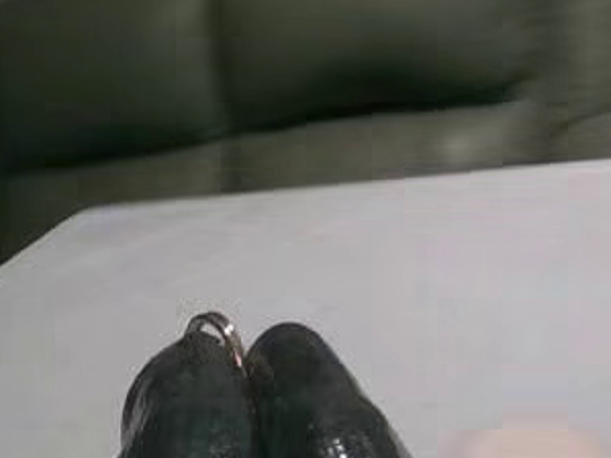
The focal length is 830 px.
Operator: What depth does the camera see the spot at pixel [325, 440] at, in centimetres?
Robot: 6.8 cm.
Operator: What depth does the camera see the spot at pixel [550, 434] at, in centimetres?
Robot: 30.1 cm.
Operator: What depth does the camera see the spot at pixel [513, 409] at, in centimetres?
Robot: 31.9 cm.
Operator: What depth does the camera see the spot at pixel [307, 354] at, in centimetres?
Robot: 8.7 cm.
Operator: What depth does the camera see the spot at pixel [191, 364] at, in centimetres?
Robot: 8.2 cm.
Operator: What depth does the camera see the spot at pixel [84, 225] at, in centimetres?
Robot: 70.3 cm.
